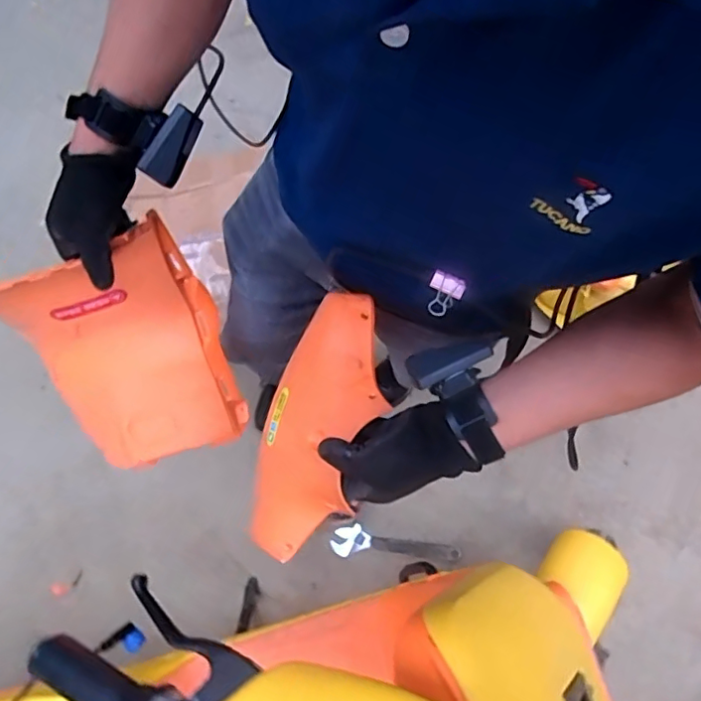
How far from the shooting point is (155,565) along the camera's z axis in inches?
51.94

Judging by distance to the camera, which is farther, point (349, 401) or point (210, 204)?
point (210, 204)

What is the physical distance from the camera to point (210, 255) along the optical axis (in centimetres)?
127.7

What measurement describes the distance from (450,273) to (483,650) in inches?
13.97

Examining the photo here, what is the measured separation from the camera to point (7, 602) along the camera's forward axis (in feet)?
4.35

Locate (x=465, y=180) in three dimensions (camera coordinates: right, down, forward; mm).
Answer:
(58, -85, 283)

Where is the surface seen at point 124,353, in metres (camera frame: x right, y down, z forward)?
(-0.270, 0.004, 0.674)

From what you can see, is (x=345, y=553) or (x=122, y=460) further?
(x=345, y=553)

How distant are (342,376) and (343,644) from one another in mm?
712

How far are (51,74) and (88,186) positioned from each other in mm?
1597

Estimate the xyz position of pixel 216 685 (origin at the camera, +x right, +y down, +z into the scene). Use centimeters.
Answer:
(-9.7, 24.4, 41.0)

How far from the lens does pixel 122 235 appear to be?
0.56 m

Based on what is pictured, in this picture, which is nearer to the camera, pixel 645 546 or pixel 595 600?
pixel 595 600

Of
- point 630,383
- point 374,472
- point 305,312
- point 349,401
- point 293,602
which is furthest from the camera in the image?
point 293,602

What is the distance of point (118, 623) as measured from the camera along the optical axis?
125.9cm

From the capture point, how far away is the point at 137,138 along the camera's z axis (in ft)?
1.65

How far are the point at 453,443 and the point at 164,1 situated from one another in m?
0.41

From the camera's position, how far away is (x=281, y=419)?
0.59 metres

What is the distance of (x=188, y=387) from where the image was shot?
0.71m

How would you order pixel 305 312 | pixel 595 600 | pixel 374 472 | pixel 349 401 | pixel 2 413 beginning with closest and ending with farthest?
pixel 374 472 < pixel 349 401 < pixel 305 312 < pixel 595 600 < pixel 2 413

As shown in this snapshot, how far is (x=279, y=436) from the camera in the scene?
1.942ft

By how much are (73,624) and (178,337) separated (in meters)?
0.97

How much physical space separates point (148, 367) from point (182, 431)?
0.10 metres
